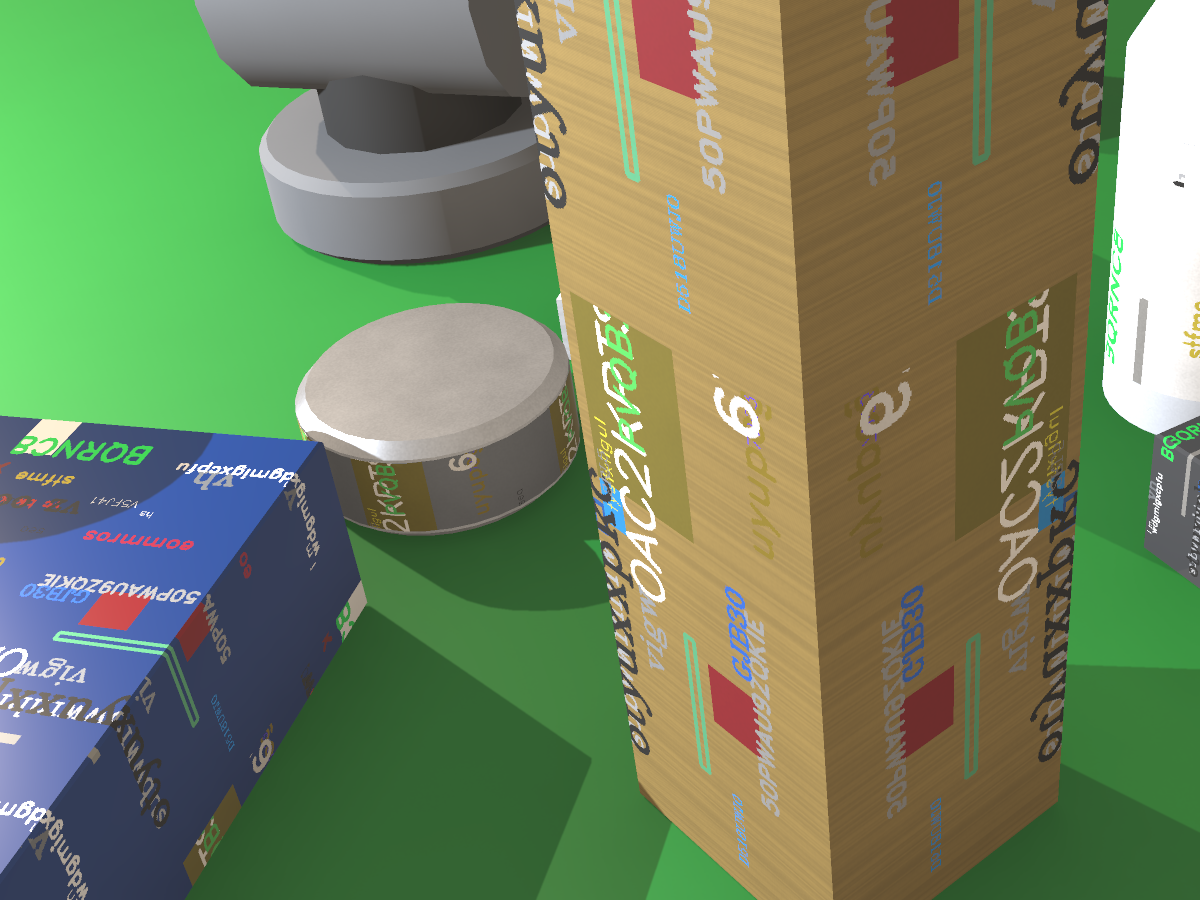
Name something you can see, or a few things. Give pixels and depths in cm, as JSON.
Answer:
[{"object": "can", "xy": [442, 417], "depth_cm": 46.1}]

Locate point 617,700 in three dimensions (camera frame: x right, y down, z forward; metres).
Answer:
(0.004, 0.064, 0.407)

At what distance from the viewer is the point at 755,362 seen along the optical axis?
0.255 m

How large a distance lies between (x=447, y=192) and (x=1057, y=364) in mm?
348

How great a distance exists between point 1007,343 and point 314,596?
0.702 ft

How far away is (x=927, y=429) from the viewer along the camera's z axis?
0.272 meters

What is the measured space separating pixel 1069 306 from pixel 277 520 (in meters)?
0.206

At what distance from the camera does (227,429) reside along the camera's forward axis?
1.757ft

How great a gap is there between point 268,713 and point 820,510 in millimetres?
192

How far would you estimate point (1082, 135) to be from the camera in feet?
0.867

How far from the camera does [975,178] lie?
0.826ft

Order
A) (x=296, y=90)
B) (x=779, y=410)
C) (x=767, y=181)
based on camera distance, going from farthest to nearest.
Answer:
(x=296, y=90) → (x=779, y=410) → (x=767, y=181)

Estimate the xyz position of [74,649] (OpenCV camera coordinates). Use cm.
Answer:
(-12.0, 4.5, 36.0)

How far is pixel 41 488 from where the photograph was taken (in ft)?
1.364

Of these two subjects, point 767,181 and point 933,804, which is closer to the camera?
point 767,181

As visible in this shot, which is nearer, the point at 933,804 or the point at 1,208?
the point at 933,804

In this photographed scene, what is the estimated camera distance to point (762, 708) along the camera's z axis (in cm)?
30.7

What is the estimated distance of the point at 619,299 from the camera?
283 mm
